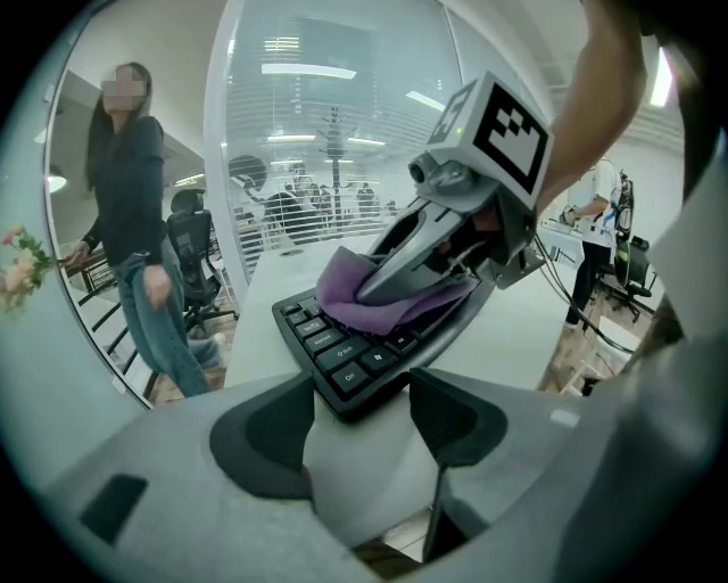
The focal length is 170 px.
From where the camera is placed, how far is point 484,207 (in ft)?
0.292

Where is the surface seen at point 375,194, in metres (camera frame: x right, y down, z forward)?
(0.046, -0.364, 0.611)

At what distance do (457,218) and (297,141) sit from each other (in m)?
0.605

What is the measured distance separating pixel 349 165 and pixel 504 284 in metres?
0.612

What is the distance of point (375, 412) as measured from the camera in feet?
0.321

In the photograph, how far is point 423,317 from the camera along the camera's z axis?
15.4 centimetres

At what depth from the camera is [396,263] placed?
0.121 meters

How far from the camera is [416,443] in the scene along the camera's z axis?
78 millimetres

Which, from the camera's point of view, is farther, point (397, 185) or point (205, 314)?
point (205, 314)

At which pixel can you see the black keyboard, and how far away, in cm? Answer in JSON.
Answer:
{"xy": [342, 362], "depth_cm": 11.2}

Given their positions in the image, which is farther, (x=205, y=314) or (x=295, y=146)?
(x=205, y=314)

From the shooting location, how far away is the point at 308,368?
109 millimetres

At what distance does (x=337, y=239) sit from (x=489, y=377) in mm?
587

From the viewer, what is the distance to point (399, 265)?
11.6 centimetres

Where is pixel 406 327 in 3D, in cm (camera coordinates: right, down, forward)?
(3.6, 3.3, 14.2)

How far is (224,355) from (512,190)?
1.678m

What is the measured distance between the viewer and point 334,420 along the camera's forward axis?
93 mm

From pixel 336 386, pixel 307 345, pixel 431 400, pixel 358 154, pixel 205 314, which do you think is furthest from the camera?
pixel 205 314
